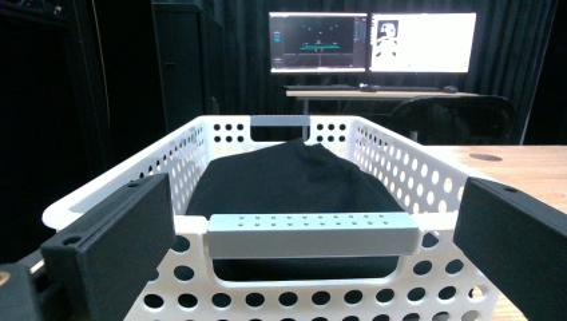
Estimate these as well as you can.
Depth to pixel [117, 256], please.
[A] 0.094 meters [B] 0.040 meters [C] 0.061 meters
[C] 0.061 meters
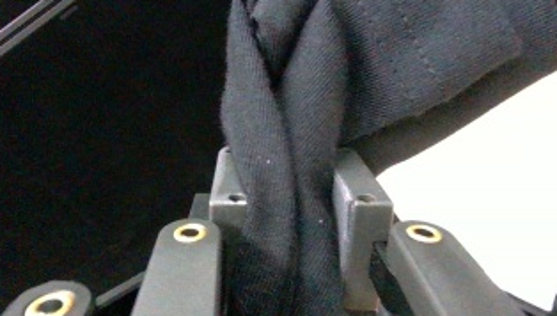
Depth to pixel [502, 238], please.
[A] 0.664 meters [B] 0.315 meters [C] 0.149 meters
[B] 0.315 meters
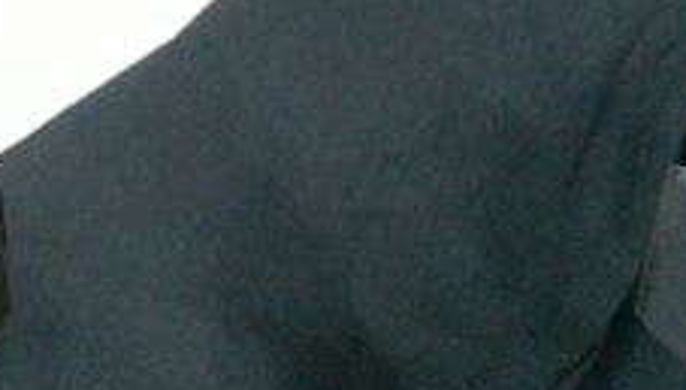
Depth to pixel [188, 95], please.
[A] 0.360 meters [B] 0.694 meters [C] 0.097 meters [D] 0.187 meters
[D] 0.187 meters
